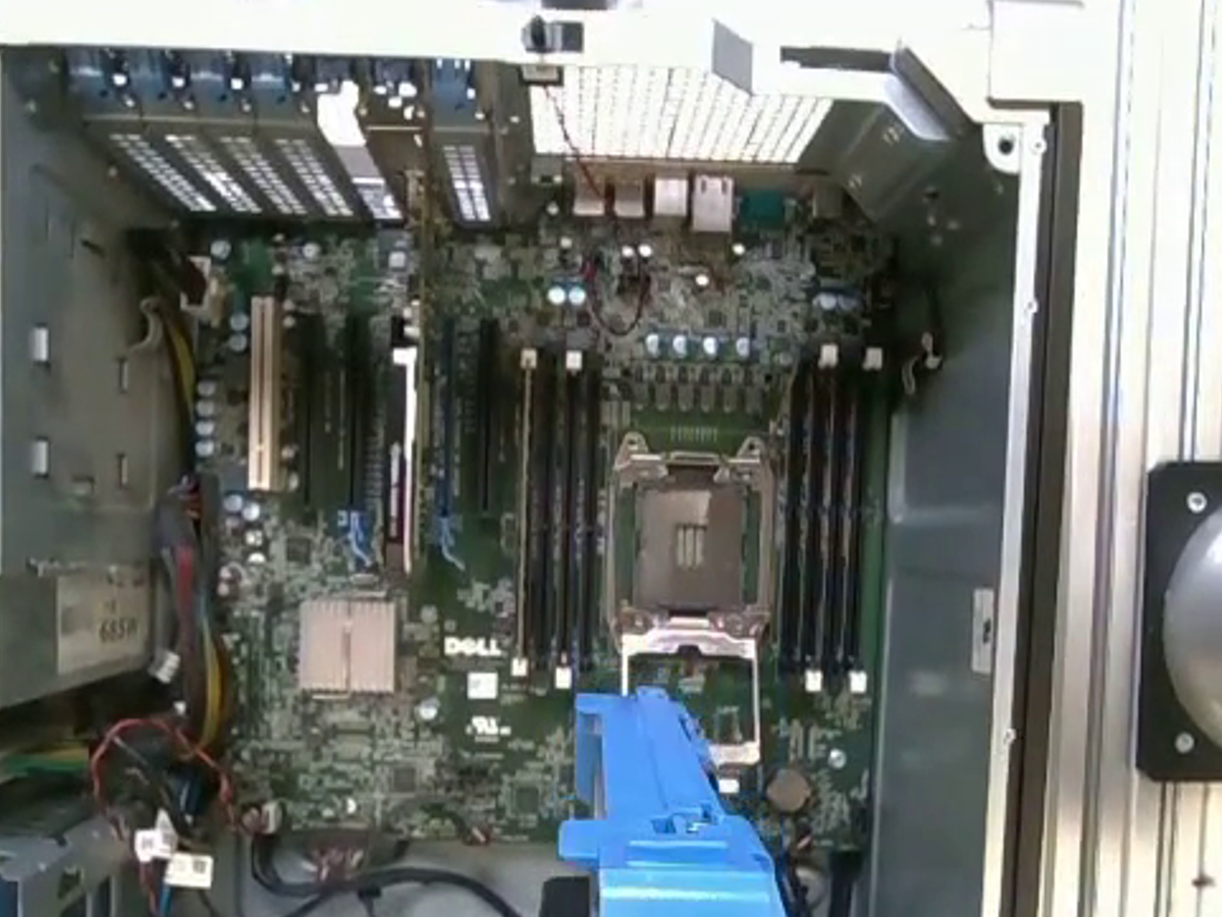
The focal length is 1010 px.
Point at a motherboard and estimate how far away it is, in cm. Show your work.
Position in the image: (557, 458)
Edge pixels: (220, 546), (880, 523)
Size in pixels = √((880 - 220)² + (546 - 523)²) = 660 px
Physical size ≈ 30.9 cm
Distance from the camera = focal length × physical size / size in pixels = 1010 × 30.9 / 660 = 47.3 cm
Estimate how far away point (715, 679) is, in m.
0.48
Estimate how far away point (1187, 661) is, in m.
0.49
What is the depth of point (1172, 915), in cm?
51.9
